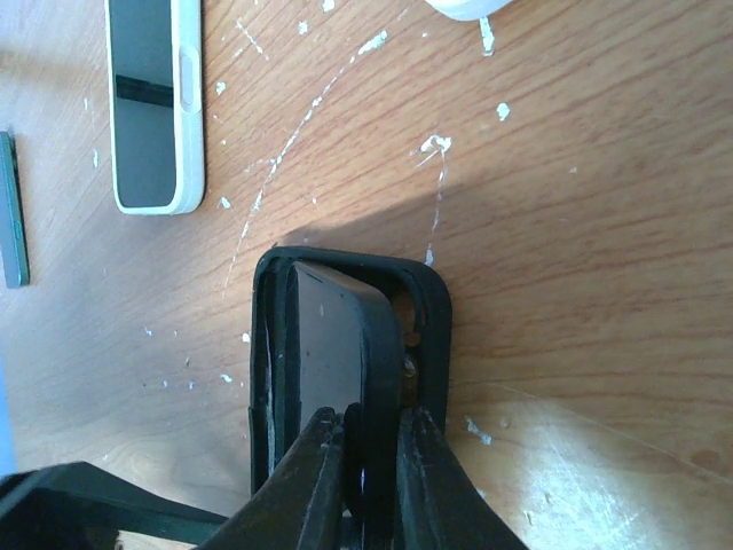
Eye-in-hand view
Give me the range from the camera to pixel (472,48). Measured from the camera, pixel (472,48) is 107 mm away.
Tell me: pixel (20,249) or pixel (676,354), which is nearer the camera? Between pixel (20,249) and pixel (676,354), the one more in the foreground is pixel (676,354).
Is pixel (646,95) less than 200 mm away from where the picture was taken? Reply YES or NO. YES
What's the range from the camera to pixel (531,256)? The camera is separated from pixel (531,256) by 101 mm.
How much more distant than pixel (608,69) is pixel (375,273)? The camera's distance to pixel (375,273) is greater than its distance to pixel (608,69) by 37 mm.
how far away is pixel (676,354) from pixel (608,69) A string stretched from pixel (608,69) to pixel (676,354) would measure 57 mm.
